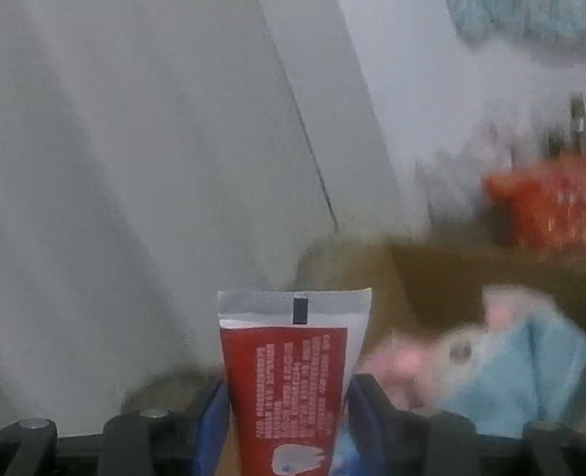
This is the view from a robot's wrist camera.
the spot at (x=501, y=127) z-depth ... 157.2 cm
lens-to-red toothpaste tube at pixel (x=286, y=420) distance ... 13.6 cm
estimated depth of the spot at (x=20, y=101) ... 109.9 cm
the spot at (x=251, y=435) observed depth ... 13.8 cm
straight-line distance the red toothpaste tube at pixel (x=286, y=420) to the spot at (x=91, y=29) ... 128.3 cm
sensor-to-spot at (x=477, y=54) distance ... 169.0 cm
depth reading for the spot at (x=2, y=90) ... 106.7 cm
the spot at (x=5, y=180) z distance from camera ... 108.6 cm
